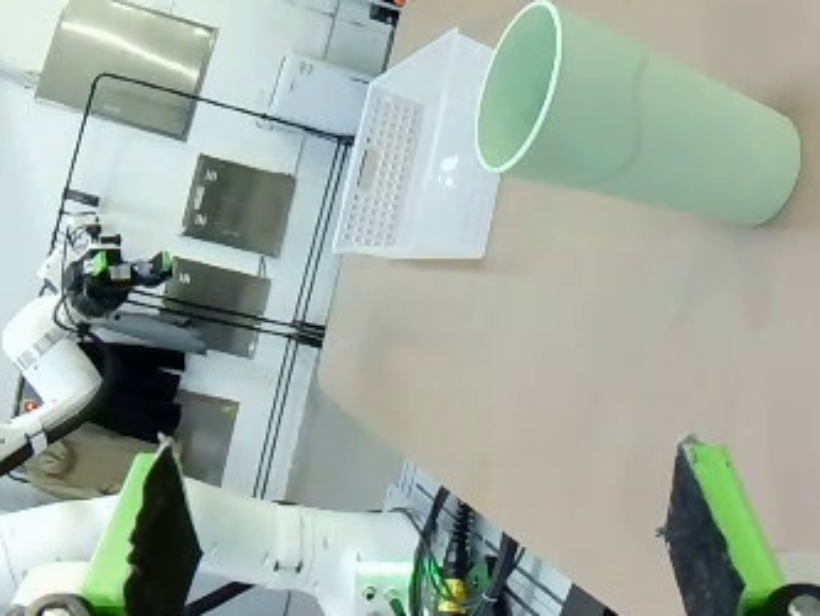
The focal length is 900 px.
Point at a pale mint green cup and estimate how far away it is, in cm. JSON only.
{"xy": [592, 112], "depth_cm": 39.4}
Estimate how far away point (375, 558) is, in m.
1.05
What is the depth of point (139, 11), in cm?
407.2
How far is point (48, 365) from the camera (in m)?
1.20
